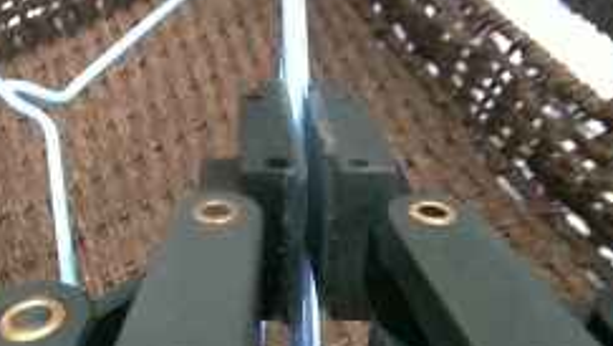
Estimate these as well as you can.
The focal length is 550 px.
How far back from the lens is the spot at (225, 152) (m)? Reply in plain English.
The camera is 0.264 meters from the spot at (225, 152).

Which of the two, the spot at (286, 135) or the spot at (92, 51), is further from the camera? Reply in plain English.
It would be the spot at (92, 51).

Is distance camera to the spot at (465, 322) smaller than 0.1 meters? (yes/no)
Yes.

Is distance camera to the spot at (51, 271) smaller than 0.5 meters? (yes/no)
Yes.

